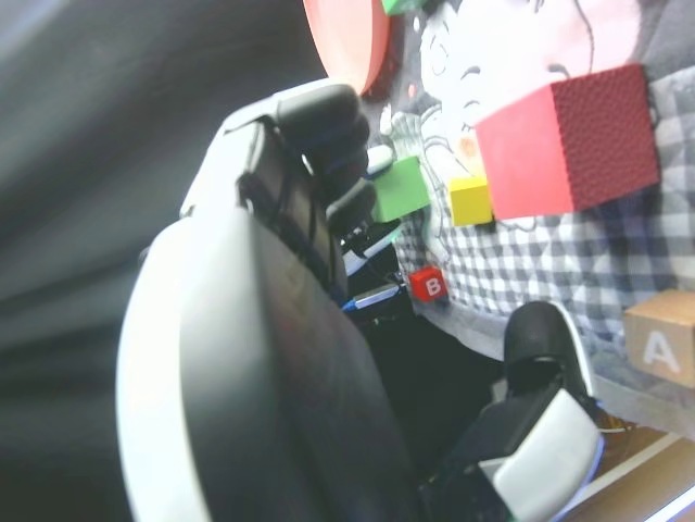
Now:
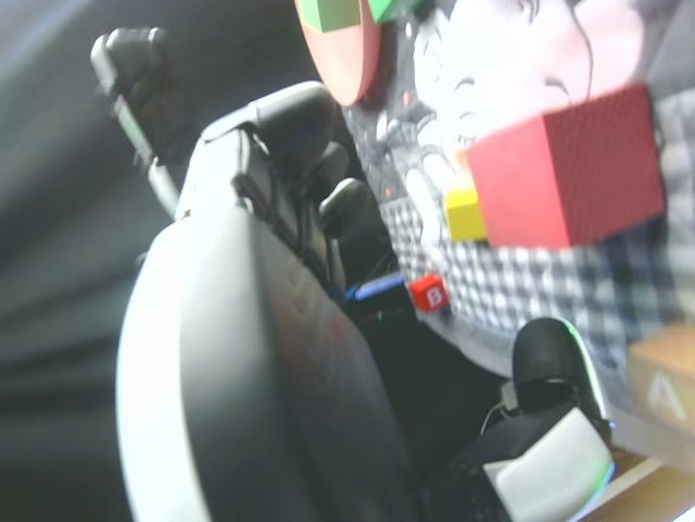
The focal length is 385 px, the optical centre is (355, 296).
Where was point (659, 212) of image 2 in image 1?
[654, 183]
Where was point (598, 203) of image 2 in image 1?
[599, 170]
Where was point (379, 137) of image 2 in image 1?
[382, 130]
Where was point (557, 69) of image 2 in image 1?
[560, 53]
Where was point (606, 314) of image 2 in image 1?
[603, 288]
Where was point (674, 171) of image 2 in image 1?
[668, 144]
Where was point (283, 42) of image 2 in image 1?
[287, 39]
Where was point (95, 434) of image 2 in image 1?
[90, 425]
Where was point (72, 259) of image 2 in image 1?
[72, 248]
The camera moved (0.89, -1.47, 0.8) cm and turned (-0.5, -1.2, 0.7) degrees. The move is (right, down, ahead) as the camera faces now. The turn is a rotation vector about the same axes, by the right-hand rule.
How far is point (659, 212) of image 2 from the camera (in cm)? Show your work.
Same point in image 1: (654, 183)
Lens distortion: too large to triangulate
Depth ≈ 11.4 cm
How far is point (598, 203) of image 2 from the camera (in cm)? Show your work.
Same point in image 1: (599, 170)
Lens distortion: too large to triangulate
Depth ≈ 10.2 cm
